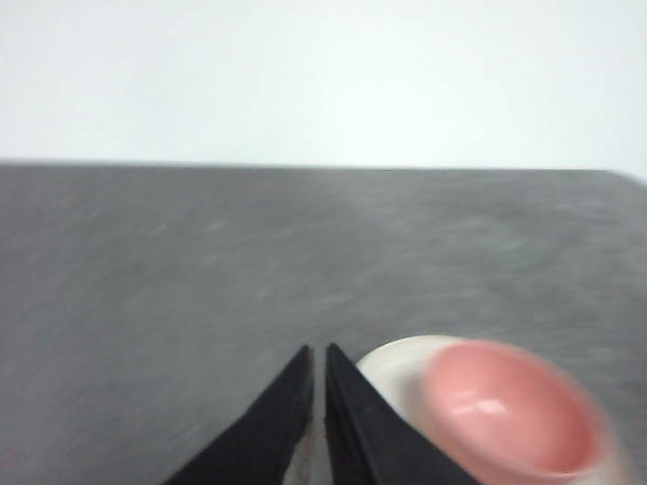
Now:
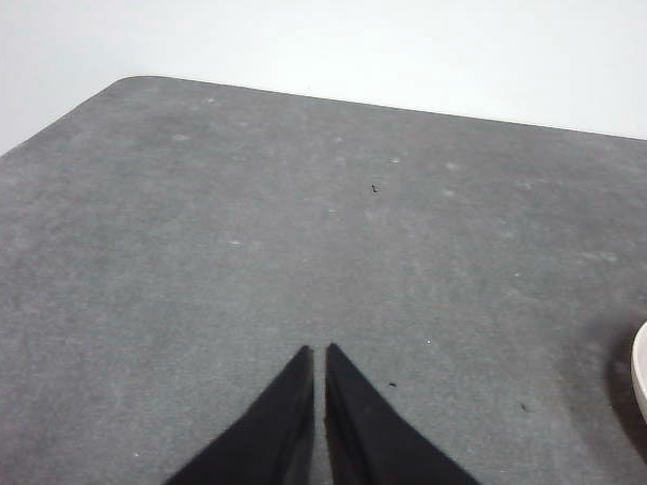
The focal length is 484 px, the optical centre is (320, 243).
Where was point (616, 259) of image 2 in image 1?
[348, 299]
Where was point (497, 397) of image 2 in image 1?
hidden
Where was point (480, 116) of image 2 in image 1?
[242, 164]
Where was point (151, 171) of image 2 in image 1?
out of view
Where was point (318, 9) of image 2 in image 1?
[54, 77]
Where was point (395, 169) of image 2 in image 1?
[158, 241]
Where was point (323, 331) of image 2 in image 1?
[82, 457]
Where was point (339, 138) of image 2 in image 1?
[98, 212]
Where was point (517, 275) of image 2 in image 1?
[268, 337]
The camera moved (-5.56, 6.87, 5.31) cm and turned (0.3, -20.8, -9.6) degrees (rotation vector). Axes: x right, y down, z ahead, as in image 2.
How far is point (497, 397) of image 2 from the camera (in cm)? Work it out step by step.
Same point in image 1: hidden, so can't triangulate
Estimated depth: about 27.6 cm
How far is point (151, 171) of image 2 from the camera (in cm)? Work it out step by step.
Same point in image 1: out of view, so can't triangulate
Estimated depth: about 45.7 cm
